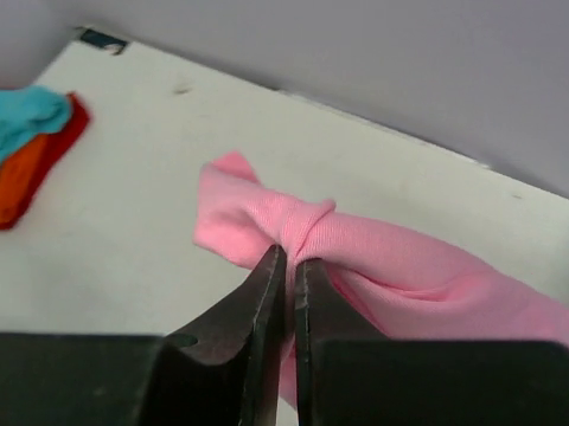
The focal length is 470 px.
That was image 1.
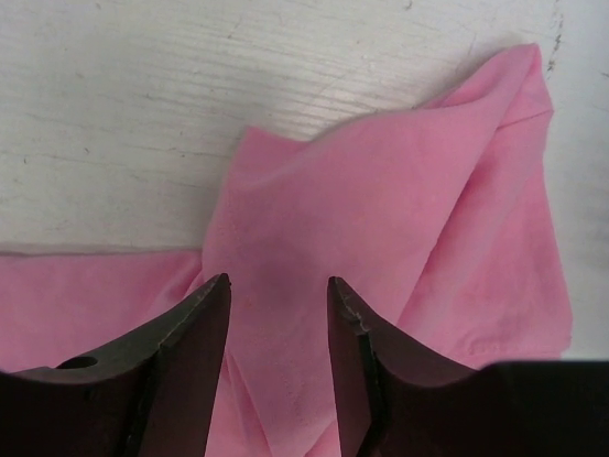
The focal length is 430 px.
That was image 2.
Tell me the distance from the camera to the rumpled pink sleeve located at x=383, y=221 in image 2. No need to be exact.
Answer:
0.18 m
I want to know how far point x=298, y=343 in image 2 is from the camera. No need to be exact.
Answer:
0.18 m
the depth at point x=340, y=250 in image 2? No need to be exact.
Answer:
0.18 m
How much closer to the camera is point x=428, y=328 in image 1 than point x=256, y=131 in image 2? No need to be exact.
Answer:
0.03 m
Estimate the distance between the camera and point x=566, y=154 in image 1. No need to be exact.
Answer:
0.48 m
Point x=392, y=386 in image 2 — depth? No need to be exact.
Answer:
0.06 m
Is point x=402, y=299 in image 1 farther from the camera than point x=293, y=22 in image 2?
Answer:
nope
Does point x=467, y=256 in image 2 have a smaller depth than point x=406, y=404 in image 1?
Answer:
nope
